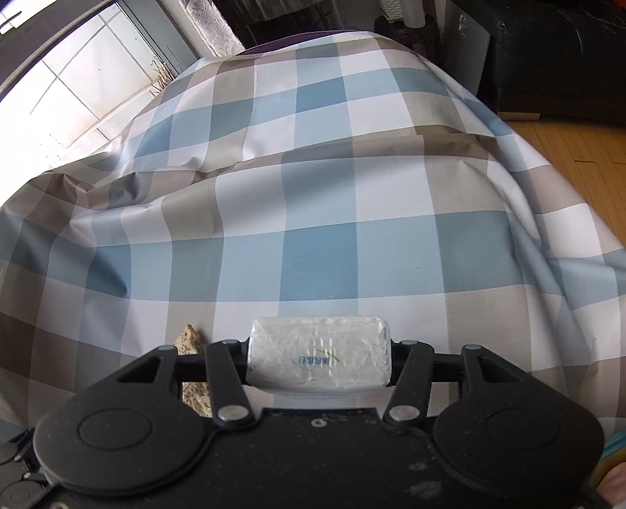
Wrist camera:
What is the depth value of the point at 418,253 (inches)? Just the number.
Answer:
8.1
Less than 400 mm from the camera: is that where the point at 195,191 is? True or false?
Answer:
true
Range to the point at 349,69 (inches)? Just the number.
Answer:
12.8
